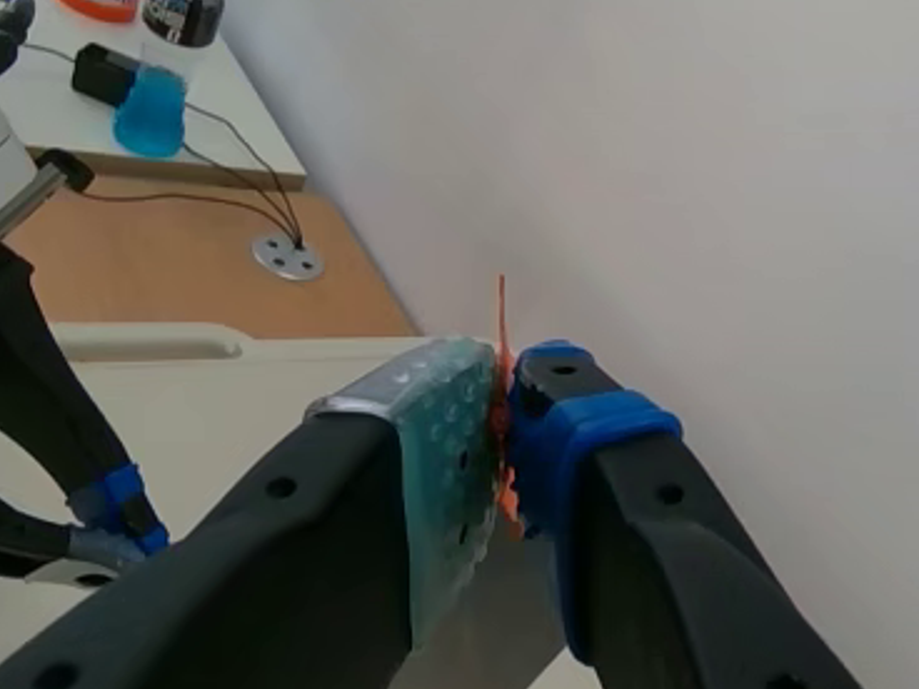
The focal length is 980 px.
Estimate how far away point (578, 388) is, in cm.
11.4
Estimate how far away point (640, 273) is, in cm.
82.0
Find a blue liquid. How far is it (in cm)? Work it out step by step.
Location: (148, 123)
Edges: (148, 68), (148, 156)
Size in the image = 156 - 68 = 88 px
Actual size ≈ 8.9 cm
Depth = focal length * actual size / size in the image = 980 * 8.9 / 88 = 99.1 cm
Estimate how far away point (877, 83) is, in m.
0.661
